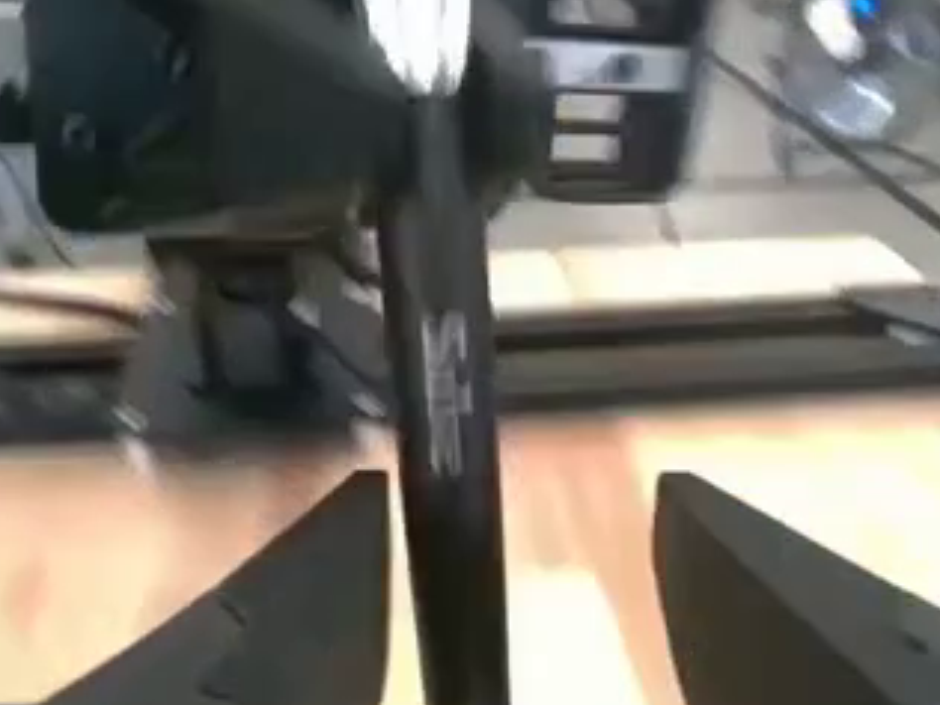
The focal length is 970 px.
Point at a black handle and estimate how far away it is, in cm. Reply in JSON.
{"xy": [432, 224], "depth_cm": 10.2}
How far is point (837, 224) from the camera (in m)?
2.657
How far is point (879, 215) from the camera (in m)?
2.722
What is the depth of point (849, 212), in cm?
274.0
